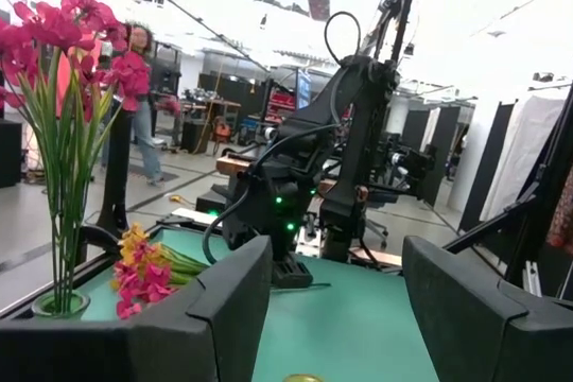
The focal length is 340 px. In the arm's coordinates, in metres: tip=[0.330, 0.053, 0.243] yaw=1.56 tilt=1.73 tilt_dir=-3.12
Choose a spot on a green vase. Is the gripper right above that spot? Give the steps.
Green vase: at (42, 306)
Spot straight below the gripper: below the image
Gap right in the image ~ -0.199 m
Gap up in the image ~ 0.139 m
Image right, in the arm's axes = (cos(yaw), sin(yaw)) = (cos(1.56), sin(1.56)) = (0.011, 1.000)
Image up, in the arm's axes = (-sin(yaw), cos(yaw)) = (-1.000, 0.011)
Move = gap right * image right + gap up * image up = -0.199 * (0.011, 1.000) + 0.139 * (-1.000, 0.011) = (-0.141, -0.197) m
Goal = tip + move = (0.330, 0.053) + (-0.141, -0.197) = (0.189, -0.144) m
Length of the move = sqrt((-0.141)**2 + (-0.197)**2) = 0.242 m
Lined up (within 0.02 m)? 0.242 >= 0.02, so no
